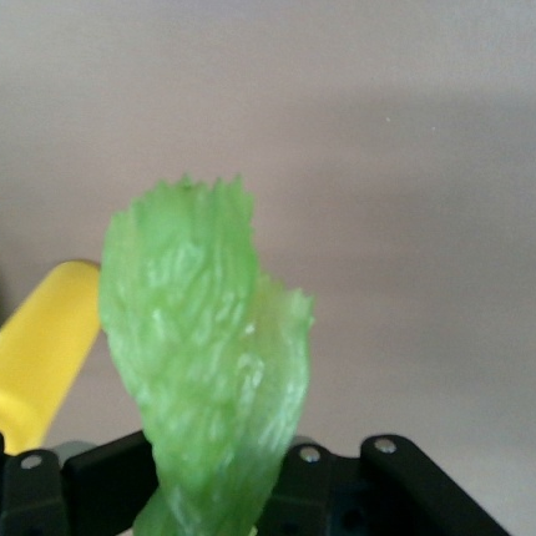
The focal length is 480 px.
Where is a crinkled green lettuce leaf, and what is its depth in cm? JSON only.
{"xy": [208, 335], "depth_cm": 10.7}
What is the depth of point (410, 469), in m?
0.095
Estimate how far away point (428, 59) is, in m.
0.273
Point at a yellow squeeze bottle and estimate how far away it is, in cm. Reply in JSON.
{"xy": [11, 392], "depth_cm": 21.2}
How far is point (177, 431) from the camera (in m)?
0.102
